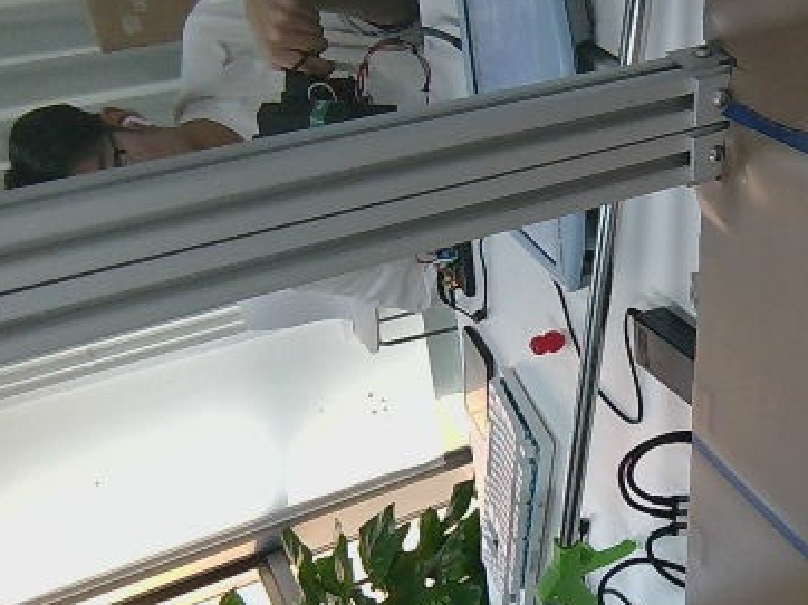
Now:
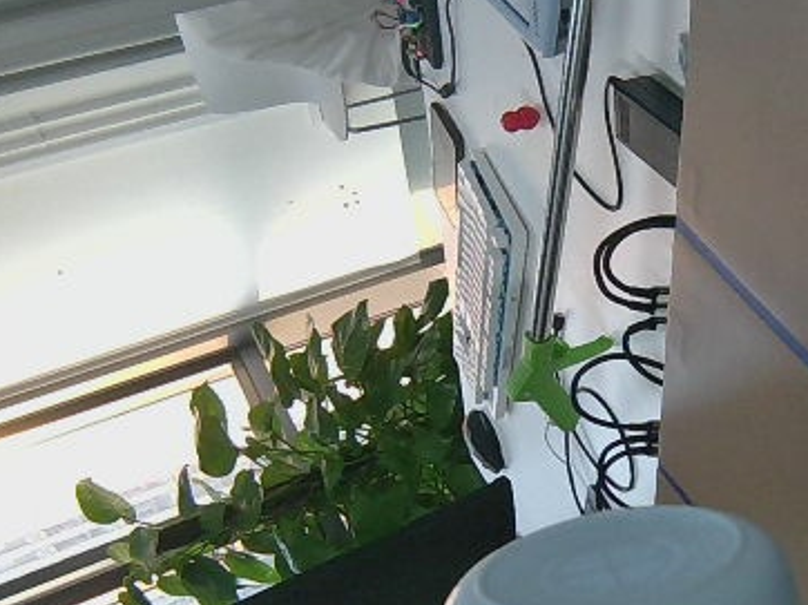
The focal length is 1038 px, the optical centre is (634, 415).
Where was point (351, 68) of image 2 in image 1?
[387, 295]
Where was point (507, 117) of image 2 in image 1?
[535, 341]
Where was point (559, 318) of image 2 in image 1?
[584, 522]
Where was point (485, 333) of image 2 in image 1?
[513, 537]
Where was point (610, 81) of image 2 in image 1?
[629, 312]
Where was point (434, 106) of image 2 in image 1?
[466, 329]
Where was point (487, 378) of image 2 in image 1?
[515, 581]
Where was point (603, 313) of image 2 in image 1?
[627, 519]
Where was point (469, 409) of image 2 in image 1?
out of view
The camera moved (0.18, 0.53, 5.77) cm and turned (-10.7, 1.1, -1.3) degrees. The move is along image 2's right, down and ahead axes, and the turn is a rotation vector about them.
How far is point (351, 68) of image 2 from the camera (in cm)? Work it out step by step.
In image 1: (387, 295)
Lens distortion: small
Corrected for the turn = (387, 295) rotated by (10.7, -1.1, 1.3) degrees = (360, 85)
Parallax in y = 85 - 68 = 17 px
Pixels from centre = 85 - 415 = -330 px
Depth = (focal length · move down - pixels from centre · move ahead) / parallax = (1038 · 0.53 - (-330) · 5.77) / 17 = (550.14 - (-1904.1)) / 17 = 2454.24 / 17 = 144.4 cm
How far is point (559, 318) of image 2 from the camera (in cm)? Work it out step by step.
In image 1: (584, 522)
Lens distortion: small
Corrected for the turn = (584, 522) rotated by (10.7, -1.1, 1.3) degrees = (564, 326)
Parallax in y = 326 - 318 = 8 px, too small to triangulate
Depth by eye ≈ 111.1 cm
